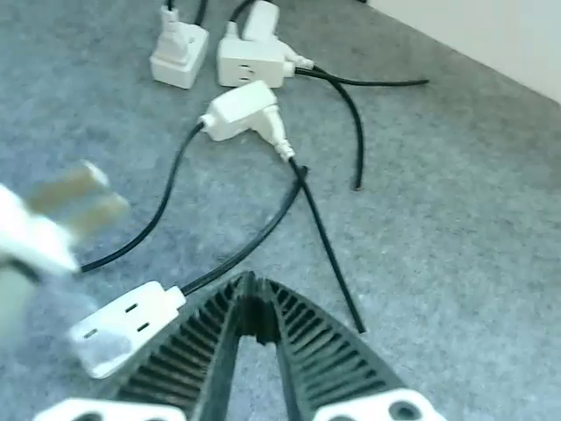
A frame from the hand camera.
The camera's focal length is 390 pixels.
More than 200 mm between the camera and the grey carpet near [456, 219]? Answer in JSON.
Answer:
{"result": true}
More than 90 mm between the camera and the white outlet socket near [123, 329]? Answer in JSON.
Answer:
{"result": true}
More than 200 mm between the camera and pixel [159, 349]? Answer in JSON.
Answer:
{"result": false}
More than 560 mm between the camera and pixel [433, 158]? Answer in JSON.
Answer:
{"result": false}
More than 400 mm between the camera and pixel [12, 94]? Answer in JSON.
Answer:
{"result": false}
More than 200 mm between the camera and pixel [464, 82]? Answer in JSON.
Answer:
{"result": true}
